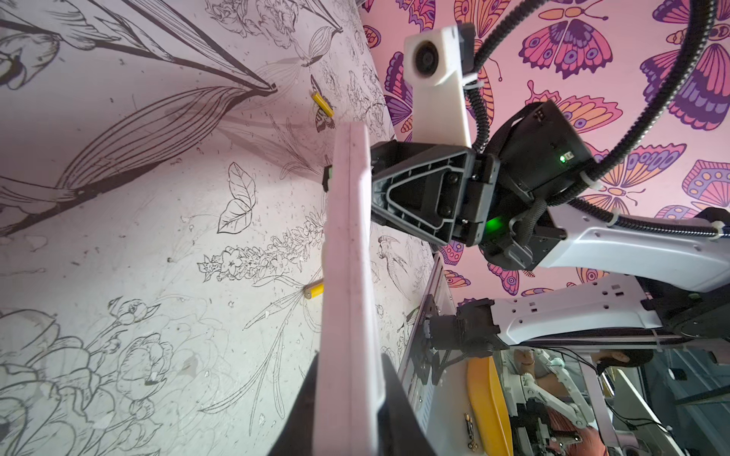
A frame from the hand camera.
Find the distance between the spot at pixel column 557, row 126 and the camera. A rough figure will do. Reply in plain English. -> Its depth is about 20cm.
How far is the spot at pixel column 56, row 99 from me, looking through this camera? A rough figure will do. Reply in plain English. -> Roughly 14cm from the viewpoint.
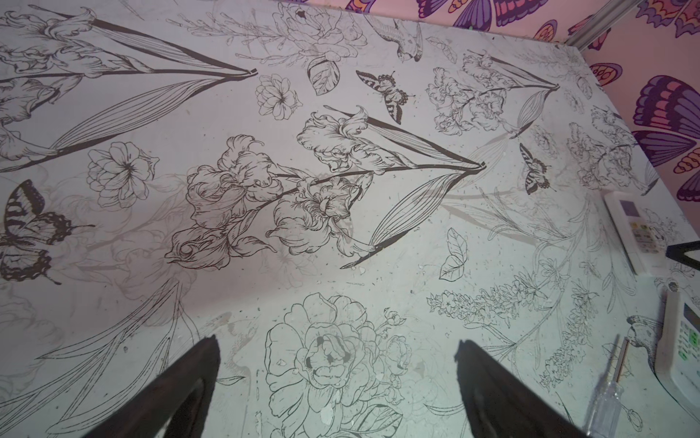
Find the distance between the spot at pixel column 464, row 256 and the camera. A rough figure will do. Reply in plain English. -> Its depth is about 30cm.
How far is the spot at pixel column 263, row 157 from me, looking through this camera? A rough figure will do. Reply in plain English. -> Roughly 27cm from the viewpoint.
